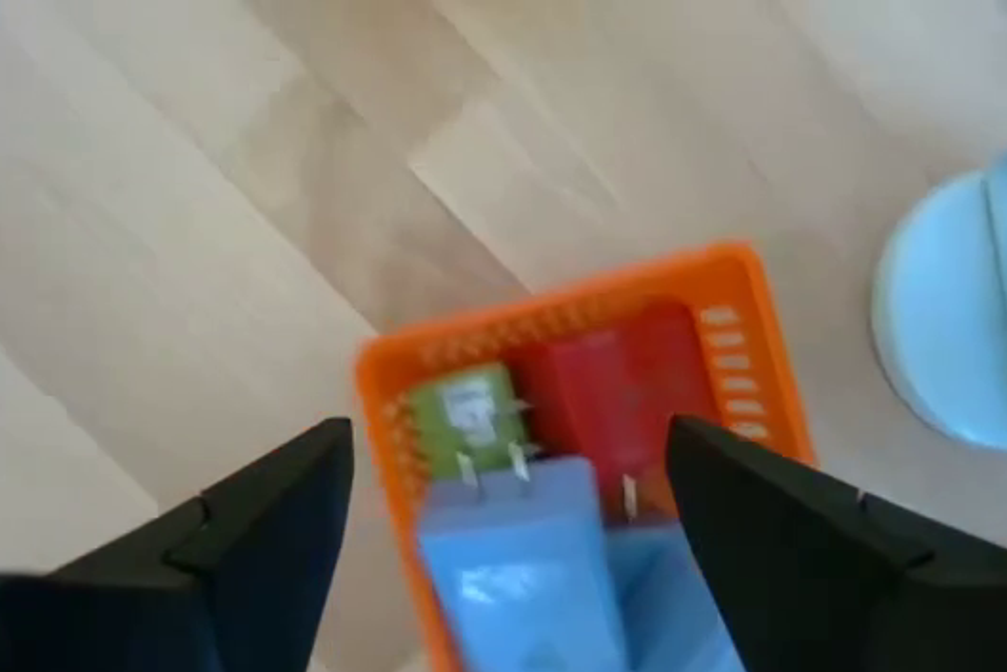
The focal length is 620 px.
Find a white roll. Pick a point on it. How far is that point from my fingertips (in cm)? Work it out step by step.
Where the fingertips would meet: pixel (520, 444), depth ≈ 10.9 cm
White roll: pixel (979, 303), depth ≈ 21.7 cm
Ahead = object depth - fingertip depth = 21.7 - 10.9 = 10.8 cm
Right of the fingertips ≈ 17.3 cm
Down from the fingertips ≈ -3.1 cm
Distance = √(ahead² + right² + down²) = √(10.8² + 17.3² + (-3.1)²) = 20.6 cm
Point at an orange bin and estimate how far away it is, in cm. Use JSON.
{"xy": [558, 326], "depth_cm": 17.9}
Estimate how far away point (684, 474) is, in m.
0.10
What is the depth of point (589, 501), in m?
0.15
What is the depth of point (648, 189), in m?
0.22
